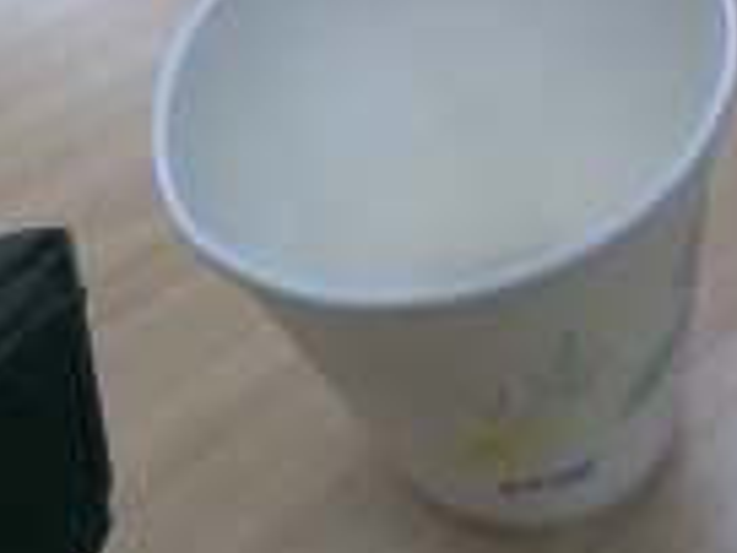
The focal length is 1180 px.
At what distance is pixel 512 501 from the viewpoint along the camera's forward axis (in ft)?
0.588

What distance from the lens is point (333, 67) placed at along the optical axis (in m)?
0.174

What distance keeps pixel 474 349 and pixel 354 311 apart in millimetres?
15

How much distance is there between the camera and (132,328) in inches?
9.30

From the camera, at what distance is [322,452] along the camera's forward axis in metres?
0.210

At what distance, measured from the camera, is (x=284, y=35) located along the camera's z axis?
0.548ft

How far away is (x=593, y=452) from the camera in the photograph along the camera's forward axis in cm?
16.7

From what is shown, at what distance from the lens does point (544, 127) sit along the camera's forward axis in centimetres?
19.1

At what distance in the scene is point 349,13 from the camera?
0.172 meters

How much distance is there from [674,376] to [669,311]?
0.027 meters

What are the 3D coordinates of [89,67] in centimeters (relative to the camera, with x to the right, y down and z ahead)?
(-6.1, -4.7, 28.5)

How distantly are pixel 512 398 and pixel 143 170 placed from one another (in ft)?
0.449

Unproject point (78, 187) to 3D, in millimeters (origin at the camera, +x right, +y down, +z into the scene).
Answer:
(-58, -19, 262)
